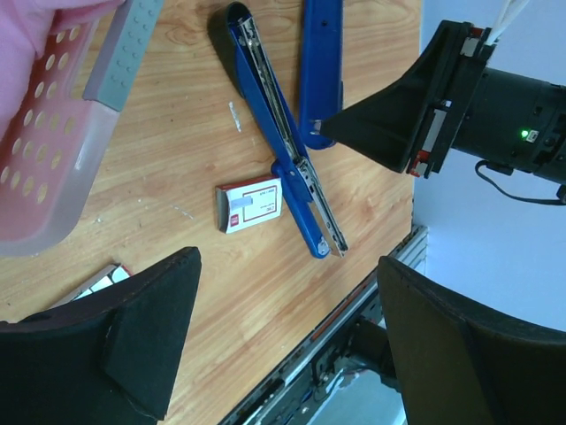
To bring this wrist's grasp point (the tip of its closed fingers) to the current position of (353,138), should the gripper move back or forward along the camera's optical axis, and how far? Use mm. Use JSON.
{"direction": "forward", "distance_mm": 118}

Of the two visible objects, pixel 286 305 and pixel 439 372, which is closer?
pixel 439 372

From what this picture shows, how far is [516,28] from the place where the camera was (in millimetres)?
513

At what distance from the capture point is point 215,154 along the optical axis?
0.282m

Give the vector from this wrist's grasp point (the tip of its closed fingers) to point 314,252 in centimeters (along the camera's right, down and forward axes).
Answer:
(3.2, 2.6, 26.6)

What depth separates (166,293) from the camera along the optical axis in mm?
110

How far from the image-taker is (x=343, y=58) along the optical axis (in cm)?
38.5

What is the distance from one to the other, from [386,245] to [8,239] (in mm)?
539

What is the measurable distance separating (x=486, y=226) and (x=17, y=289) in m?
0.716

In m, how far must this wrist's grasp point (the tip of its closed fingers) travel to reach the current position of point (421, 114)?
0.140

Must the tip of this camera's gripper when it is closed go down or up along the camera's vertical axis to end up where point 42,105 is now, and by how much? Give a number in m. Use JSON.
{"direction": "up", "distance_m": 0.069}

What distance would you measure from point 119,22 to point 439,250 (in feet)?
2.458

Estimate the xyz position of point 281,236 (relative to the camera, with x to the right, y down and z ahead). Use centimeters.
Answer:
(-0.7, 2.3, 37.1)

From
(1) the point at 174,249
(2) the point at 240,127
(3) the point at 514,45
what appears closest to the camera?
(1) the point at 174,249

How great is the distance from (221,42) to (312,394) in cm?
46.4

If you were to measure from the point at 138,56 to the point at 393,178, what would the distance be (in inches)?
18.74

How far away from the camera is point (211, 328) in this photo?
0.323 meters

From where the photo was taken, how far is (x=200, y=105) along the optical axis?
0.860 feet

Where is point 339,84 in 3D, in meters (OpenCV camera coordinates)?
(0.049, -0.126, 0.332)

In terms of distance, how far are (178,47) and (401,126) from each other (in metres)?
0.166

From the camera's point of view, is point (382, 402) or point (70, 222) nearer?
point (70, 222)

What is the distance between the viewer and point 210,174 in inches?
11.16

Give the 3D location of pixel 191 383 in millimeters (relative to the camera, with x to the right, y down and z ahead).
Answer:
(-90, 156, 319)

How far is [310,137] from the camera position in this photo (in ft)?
1.099

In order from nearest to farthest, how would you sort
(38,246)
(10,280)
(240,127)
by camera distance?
(38,246)
(10,280)
(240,127)

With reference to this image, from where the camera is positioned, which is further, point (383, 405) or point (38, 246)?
point (383, 405)

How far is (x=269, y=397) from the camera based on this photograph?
42.3 cm
